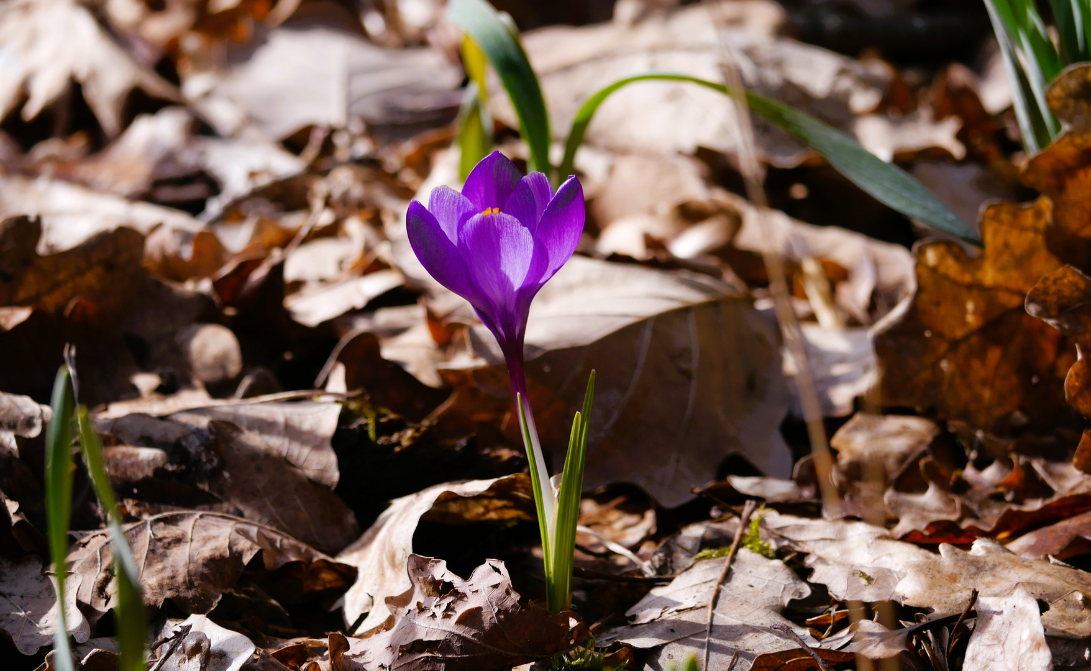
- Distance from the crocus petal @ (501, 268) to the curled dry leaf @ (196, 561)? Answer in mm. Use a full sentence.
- The estimated distance from the crocus petal @ (501, 268) to the curled dry leaf @ (196, 561) is 100 mm.
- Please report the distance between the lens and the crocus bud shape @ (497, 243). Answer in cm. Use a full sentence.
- In camera coordinates, the crocus bud shape @ (497, 243) has a depth of 20.5 cm.
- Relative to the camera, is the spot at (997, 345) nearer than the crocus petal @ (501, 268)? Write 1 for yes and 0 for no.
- 0
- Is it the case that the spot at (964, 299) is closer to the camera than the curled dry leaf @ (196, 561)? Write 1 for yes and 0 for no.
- 0
